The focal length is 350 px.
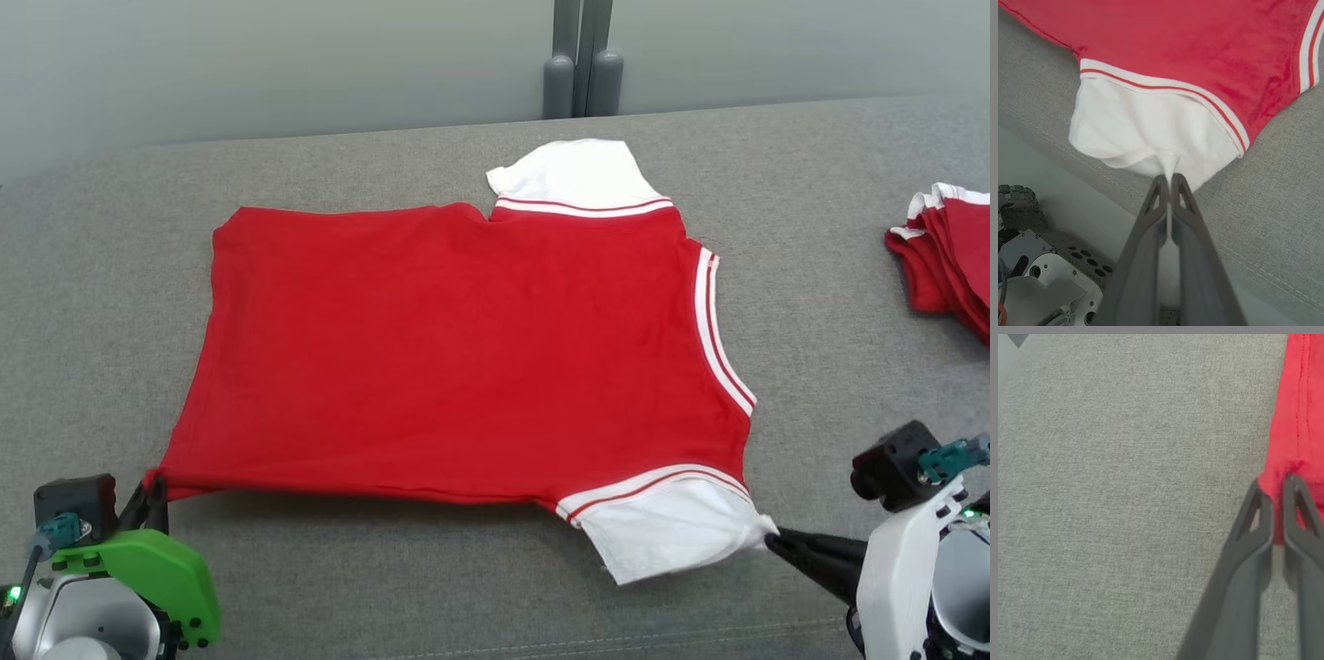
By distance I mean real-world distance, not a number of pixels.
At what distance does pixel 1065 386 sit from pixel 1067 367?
0.023 m

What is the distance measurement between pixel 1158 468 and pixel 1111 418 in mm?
58

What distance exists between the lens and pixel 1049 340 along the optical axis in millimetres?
338

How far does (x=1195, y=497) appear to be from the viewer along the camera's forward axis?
0.202 meters

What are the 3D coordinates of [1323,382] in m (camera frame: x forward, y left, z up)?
(0.199, -0.099, 0.072)

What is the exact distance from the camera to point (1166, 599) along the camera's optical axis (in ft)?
0.614

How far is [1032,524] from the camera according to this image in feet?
0.771

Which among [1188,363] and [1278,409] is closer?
[1278,409]

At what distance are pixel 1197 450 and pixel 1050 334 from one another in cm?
21.2

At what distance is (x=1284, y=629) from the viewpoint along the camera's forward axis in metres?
0.161

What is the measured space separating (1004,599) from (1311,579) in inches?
7.59

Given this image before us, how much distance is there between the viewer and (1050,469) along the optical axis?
250 mm

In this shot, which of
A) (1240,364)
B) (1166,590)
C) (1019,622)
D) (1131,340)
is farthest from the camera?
(1131,340)

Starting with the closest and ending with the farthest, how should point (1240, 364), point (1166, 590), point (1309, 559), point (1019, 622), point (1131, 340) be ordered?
point (1309, 559) < point (1166, 590) < point (1019, 622) < point (1240, 364) < point (1131, 340)

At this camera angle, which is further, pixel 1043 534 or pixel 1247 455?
pixel 1043 534

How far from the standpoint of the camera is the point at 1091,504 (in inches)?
8.88

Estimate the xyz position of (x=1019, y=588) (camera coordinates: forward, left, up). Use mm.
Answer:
(220, 73, -48)

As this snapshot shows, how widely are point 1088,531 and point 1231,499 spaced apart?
8.3 centimetres

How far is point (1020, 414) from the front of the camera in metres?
0.291

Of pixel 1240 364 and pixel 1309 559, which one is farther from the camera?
pixel 1240 364

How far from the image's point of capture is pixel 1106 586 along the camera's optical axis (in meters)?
0.201

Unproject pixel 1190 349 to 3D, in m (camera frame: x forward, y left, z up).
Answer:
(0.259, -0.020, 0.110)

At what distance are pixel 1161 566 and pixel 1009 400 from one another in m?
0.199
